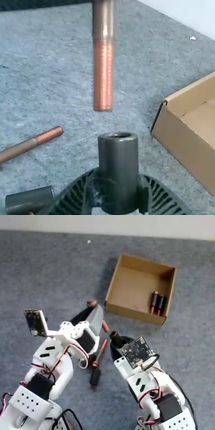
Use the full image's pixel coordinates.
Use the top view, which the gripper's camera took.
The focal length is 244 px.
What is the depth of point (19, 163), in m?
0.22
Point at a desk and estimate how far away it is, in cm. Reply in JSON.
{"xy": [19, 81], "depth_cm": 27.8}
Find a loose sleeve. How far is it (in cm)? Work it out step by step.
Position in the image: (30, 202)
Opposite edges: (27, 190), (32, 211)
Size in the image = √((32 - 27)² + (211 - 190)²) = 22 px
True size ≈ 1.7 cm
Distance from the camera = focal length × true size / size in the image = 244 × 1.7 / 22 = 18.9 cm
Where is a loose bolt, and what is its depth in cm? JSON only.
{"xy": [19, 147], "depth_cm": 21.5}
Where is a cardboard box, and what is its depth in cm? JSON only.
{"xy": [198, 141], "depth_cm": 21.5}
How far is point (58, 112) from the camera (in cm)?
26.1
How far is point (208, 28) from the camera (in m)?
0.43
